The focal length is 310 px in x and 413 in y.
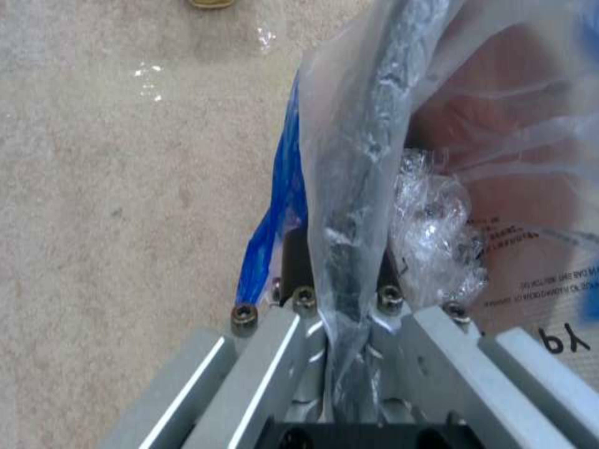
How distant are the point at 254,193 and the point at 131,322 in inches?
8.15

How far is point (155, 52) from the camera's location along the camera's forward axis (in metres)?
0.420

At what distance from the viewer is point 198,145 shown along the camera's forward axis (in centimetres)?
42.5

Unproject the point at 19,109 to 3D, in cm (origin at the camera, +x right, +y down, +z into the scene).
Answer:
(-35.4, -10.6, 38.0)

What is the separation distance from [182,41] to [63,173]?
0.205 m

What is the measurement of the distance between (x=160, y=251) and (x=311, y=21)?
33.6 cm

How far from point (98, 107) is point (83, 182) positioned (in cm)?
7.7

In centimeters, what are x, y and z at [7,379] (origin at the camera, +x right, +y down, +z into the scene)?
(-35.3, 14.4, 36.2)

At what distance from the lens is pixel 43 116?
385 mm

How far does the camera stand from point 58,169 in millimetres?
386

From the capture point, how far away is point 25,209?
375 mm

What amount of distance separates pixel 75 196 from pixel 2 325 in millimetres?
140

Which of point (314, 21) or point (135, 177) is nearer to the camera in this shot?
point (135, 177)

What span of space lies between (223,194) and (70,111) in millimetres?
211

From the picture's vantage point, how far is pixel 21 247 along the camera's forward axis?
371 mm

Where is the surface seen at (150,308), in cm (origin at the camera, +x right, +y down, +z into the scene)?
(-19.7, 8.7, 39.9)

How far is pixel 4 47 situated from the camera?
0.379m

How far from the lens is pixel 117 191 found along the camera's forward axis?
0.400m

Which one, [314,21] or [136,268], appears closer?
[136,268]

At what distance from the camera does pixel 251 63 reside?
1.456 ft
